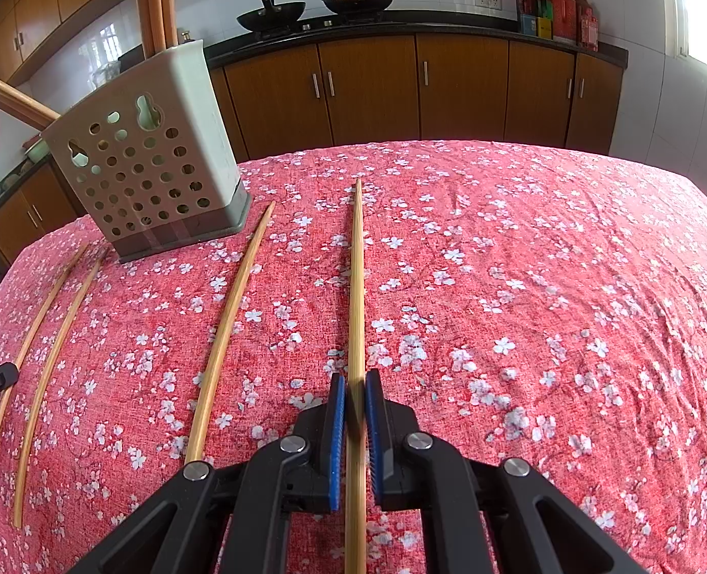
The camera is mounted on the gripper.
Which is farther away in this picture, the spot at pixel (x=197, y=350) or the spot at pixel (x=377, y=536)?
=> the spot at pixel (x=197, y=350)
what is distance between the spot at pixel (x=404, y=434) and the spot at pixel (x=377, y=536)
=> about 0.046m
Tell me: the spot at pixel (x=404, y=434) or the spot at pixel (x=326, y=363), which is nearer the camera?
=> the spot at pixel (x=404, y=434)
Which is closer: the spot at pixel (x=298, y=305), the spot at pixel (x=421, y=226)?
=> the spot at pixel (x=298, y=305)
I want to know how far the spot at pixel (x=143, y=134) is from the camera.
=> about 0.149m
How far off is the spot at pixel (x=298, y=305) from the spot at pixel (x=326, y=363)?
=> about 0.039m
